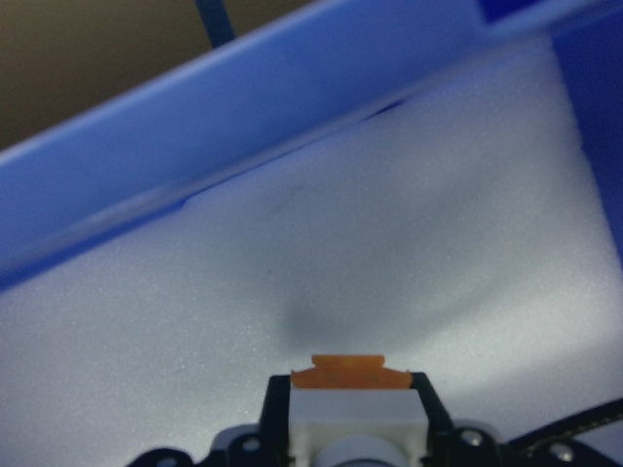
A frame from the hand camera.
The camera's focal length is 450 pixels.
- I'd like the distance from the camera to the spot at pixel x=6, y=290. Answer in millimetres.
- About 199 millimetres.
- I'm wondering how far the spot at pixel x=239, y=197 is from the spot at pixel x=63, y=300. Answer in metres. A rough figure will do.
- About 0.09 metres.
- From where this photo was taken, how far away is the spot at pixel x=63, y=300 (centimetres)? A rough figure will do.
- About 20 centimetres.
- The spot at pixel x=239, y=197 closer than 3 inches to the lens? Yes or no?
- No.
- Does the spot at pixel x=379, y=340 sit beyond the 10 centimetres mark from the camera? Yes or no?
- Yes.
